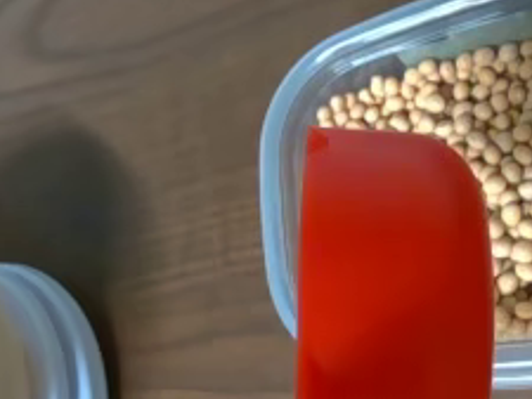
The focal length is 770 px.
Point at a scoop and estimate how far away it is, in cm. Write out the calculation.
Position in the image: (396, 267)
Opposite edges: (302, 311), (494, 316)
Apparent size = √((494 - 302)² + (316 - 311)²) = 192 px
Real size ≈ 2.6 cm
Depth = focal length · real size / apparent size = 770 · 2.6 / 192 = 10.4 cm
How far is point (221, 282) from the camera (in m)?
0.354
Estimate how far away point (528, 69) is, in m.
0.241
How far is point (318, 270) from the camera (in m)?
0.100
